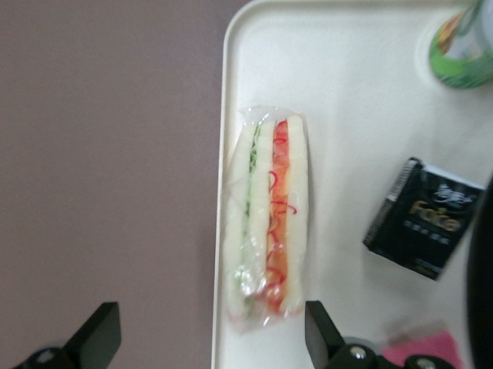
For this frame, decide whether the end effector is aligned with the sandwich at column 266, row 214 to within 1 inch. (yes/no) no
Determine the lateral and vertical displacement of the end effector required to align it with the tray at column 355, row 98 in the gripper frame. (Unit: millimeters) The alignment correction needed for the tray at column 355, row 98 in the end effector's frame is 98 millimeters right and 115 millimeters up.
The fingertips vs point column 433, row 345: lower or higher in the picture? In the picture, the fingertips appear higher than point column 433, row 345.
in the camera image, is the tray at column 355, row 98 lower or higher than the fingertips In the camera image, the tray at column 355, row 98 appears higher than the fingertips.
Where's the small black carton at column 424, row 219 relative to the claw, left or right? For the small black carton at column 424, row 219, it's right.
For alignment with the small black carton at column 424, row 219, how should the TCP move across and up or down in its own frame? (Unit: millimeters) Move the gripper 136 millimeters right and 31 millimeters up.
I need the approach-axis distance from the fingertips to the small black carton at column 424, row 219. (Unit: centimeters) Around 6 centimeters forward.
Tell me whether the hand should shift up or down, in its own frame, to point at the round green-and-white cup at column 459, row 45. The gripper should go up.
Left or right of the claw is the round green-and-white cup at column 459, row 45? Right, that's it.
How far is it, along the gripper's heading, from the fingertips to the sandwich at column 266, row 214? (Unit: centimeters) Looks like 9 centimeters.
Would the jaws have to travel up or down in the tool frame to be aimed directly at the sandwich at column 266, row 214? For pointing at the sandwich at column 266, row 214, the required vertical shift in the gripper frame is up.
